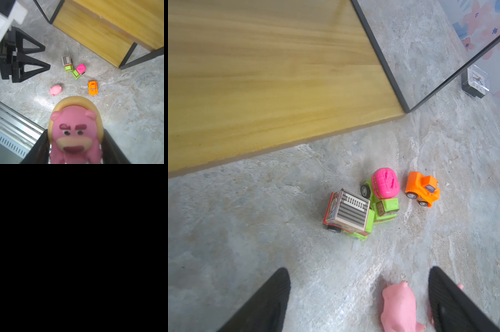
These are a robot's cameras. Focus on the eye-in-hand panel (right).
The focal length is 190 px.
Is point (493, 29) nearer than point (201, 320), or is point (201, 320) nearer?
point (201, 320)

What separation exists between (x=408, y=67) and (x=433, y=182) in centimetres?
21.6

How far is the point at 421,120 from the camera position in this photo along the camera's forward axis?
28.9 centimetres

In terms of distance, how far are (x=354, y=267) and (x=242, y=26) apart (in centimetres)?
24.4

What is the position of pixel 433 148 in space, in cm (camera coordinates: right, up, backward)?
(16.0, 2.6, -28.1)

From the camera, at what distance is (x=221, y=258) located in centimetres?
14.4

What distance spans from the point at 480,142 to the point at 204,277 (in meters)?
0.464

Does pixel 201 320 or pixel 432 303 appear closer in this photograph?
pixel 432 303

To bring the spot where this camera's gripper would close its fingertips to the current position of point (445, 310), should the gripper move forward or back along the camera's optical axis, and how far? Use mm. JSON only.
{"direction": "back", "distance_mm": 24}

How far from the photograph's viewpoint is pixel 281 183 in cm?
17.5

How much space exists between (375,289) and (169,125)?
210 millimetres

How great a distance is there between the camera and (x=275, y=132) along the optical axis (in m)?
0.177

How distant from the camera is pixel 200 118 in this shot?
157mm

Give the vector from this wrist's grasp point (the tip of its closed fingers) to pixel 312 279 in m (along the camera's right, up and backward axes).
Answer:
(-0.030, -0.037, -0.068)

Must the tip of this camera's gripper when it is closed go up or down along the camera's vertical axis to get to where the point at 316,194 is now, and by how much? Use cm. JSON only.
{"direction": "up", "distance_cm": 2.6}

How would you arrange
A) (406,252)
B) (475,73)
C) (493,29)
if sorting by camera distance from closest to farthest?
(406,252) → (475,73) → (493,29)

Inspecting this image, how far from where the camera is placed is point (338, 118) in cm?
20.9

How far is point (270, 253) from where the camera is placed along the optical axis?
15.5 centimetres

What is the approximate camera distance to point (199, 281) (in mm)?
136

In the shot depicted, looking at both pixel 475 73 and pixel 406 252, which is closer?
pixel 406 252

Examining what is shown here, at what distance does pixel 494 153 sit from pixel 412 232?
31.7 centimetres

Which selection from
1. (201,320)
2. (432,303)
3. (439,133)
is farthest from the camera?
(439,133)

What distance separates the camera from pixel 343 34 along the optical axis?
0.839 ft

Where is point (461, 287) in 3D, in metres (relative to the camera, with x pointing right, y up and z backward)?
(0.144, -0.128, -0.190)

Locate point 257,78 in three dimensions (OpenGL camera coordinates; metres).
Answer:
(-0.069, 0.076, -0.186)

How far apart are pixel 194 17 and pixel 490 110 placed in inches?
22.14

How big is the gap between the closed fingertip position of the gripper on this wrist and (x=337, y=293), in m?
0.089
